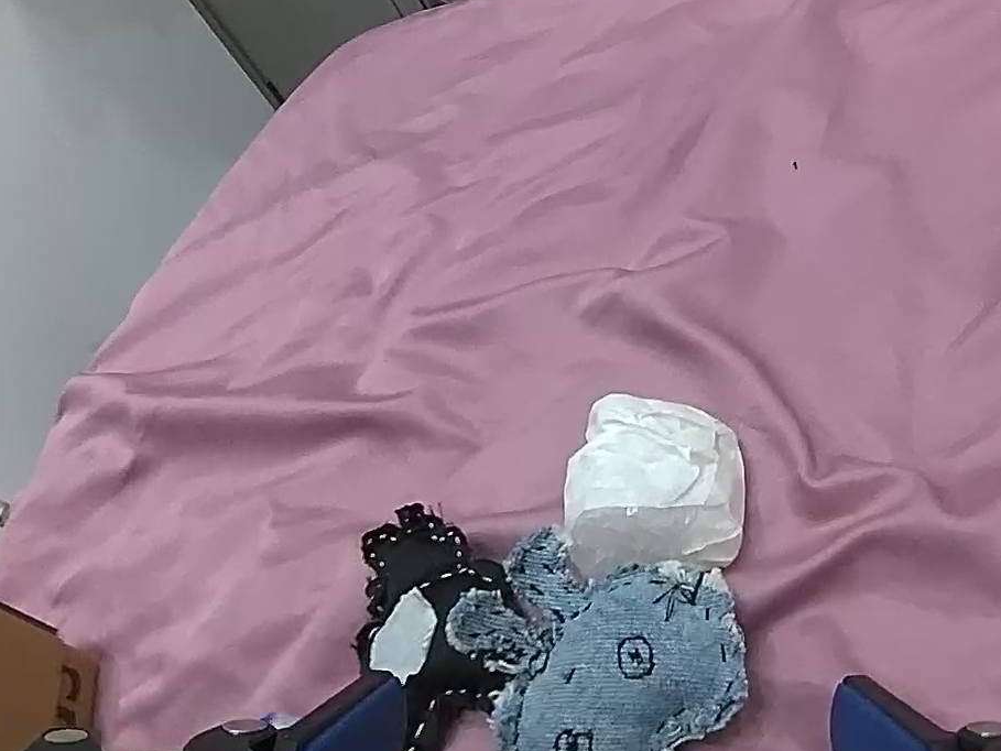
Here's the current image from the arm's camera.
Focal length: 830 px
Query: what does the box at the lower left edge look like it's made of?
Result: brown cardboard
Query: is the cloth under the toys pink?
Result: Yes, the toys are lying on a pink cloth.
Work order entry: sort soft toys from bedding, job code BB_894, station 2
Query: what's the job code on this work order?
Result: BB_894
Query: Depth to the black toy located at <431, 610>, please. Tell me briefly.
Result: Around 20.9 cm.
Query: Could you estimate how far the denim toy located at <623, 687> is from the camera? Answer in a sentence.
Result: I'd estimate 17.2 cm.
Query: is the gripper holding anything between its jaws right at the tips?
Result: no, nothing gripped
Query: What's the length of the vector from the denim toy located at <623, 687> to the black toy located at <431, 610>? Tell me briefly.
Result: Around 6.3 cm, point to point.
